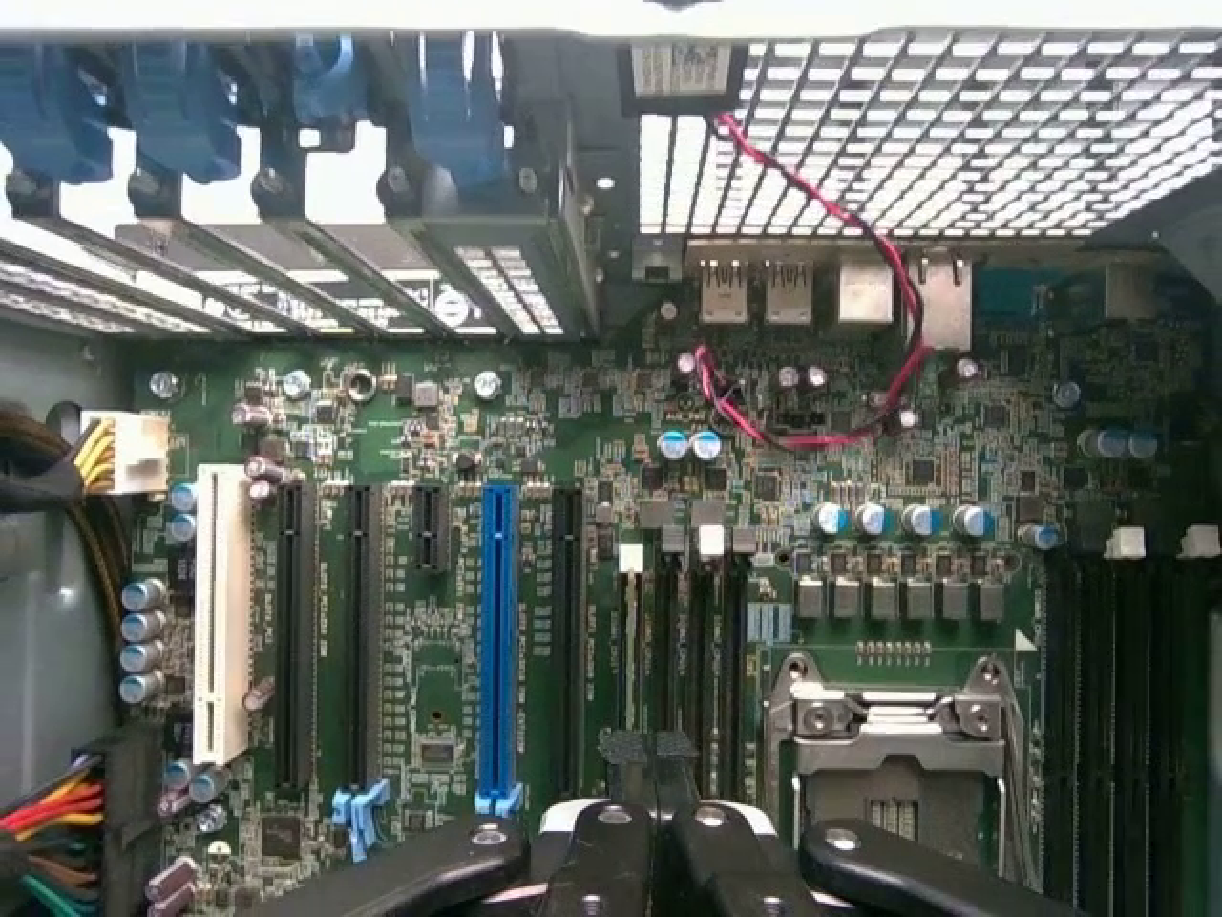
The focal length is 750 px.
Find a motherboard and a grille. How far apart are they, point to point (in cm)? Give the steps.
Motherboard: pixel (472, 564), depth ≈ 22.6 cm
Grille: pixel (948, 134), depth ≈ 13.0 cm
Offset in the image plane ≈ 13.3 cm
Depth offset = 22.6 − 13.0 = 9.6 cm
Total distance = √(offset in the image plane² + depth offset²) = √(13.3² + 9.6²) = 16.4 cm
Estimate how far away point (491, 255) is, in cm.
13.4
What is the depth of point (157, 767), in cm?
22.2
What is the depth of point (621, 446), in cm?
22.5
